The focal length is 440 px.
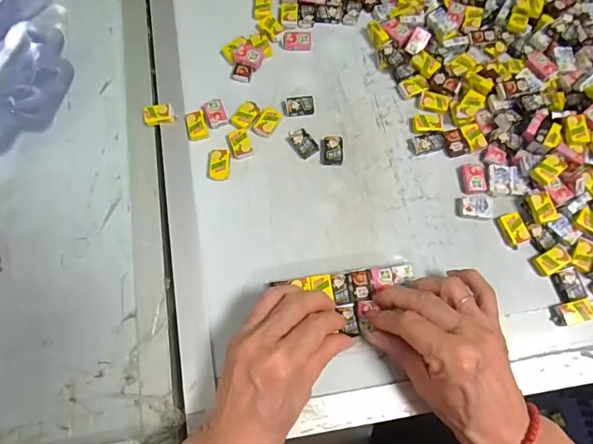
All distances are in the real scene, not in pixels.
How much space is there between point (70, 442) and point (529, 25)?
558 mm

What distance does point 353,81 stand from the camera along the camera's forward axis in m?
0.428

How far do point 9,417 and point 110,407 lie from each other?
0.077 meters

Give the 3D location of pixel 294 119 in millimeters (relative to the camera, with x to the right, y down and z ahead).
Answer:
(-2, -96, 407)

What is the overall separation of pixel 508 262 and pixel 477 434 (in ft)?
0.497

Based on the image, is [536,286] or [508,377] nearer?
[508,377]

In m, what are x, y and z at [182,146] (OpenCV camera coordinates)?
(-0.105, -0.070, 0.404)

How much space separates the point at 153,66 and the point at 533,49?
14.78 inches

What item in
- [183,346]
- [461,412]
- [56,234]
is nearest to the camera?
[461,412]

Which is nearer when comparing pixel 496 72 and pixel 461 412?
pixel 461 412

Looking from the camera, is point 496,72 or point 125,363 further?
point 496,72

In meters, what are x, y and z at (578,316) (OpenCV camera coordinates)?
(0.222, 0.074, 0.344)

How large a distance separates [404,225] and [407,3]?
8.93 inches

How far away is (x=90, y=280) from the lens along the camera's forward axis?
370 millimetres

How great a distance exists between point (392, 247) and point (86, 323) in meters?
0.261

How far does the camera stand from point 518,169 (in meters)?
0.386

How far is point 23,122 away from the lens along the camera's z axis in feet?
1.357

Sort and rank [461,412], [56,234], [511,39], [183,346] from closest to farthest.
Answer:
[461,412] < [183,346] < [56,234] < [511,39]

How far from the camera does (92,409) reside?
339mm

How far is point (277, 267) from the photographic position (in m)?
0.366

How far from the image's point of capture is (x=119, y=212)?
388mm

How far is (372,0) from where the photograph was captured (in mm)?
449

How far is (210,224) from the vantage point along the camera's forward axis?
1.243 feet
